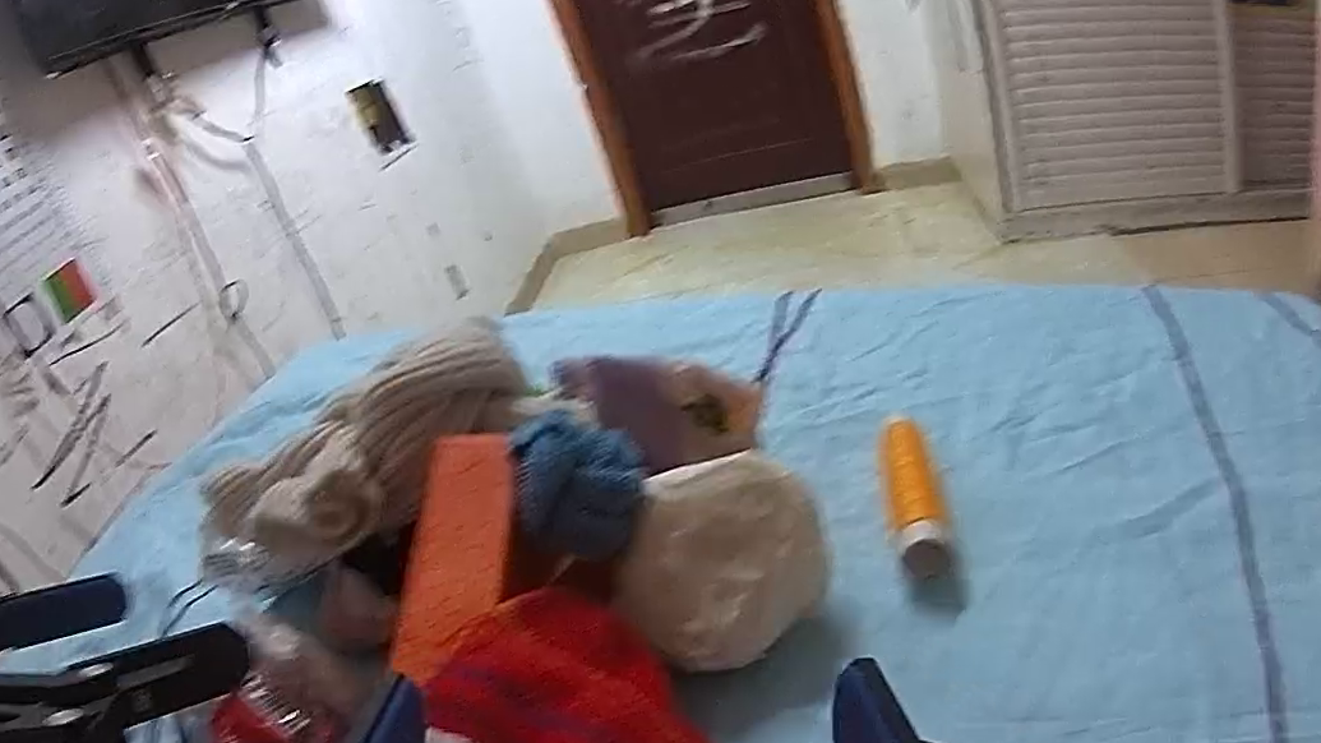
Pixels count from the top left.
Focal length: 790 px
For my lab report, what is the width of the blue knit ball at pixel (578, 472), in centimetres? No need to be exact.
3 cm.
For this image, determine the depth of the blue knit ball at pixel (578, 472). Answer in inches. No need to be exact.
7 in.
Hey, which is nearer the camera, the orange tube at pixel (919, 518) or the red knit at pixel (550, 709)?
The red knit.
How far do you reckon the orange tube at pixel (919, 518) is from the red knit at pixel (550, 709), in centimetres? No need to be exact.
11 cm.
